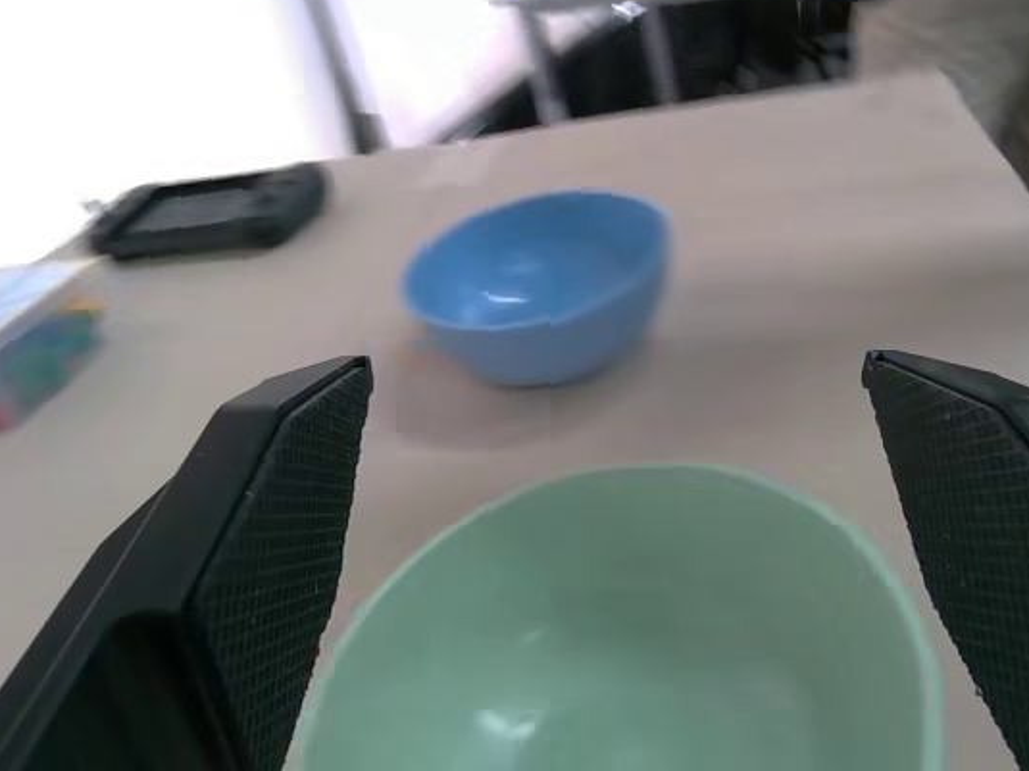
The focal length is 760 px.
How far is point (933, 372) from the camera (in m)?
0.09
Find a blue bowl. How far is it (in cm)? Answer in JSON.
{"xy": [535, 291], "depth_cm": 42.7}
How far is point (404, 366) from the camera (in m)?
0.41
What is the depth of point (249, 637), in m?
0.06
